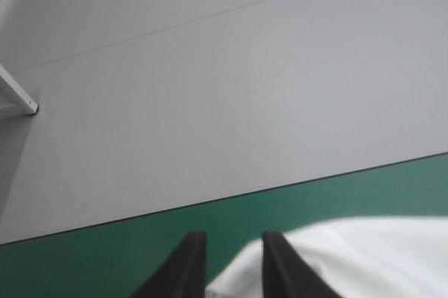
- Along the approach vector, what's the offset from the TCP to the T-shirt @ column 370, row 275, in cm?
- Approximately 13.2 cm.
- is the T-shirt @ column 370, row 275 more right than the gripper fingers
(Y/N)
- Y
